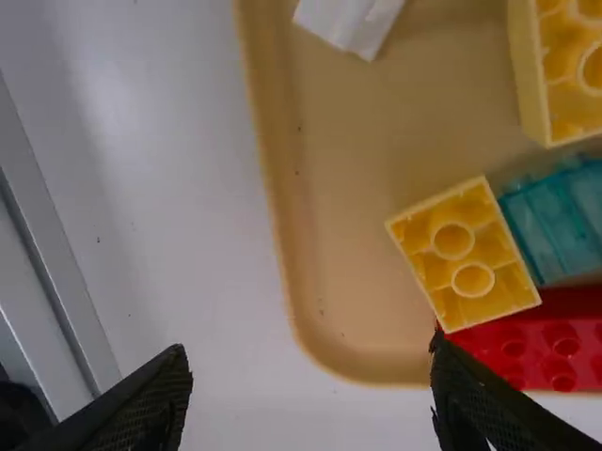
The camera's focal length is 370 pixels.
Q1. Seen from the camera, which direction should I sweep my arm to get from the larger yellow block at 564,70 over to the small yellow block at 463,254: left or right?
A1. left

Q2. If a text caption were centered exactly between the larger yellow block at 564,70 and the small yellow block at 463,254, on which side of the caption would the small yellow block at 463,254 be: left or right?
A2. left

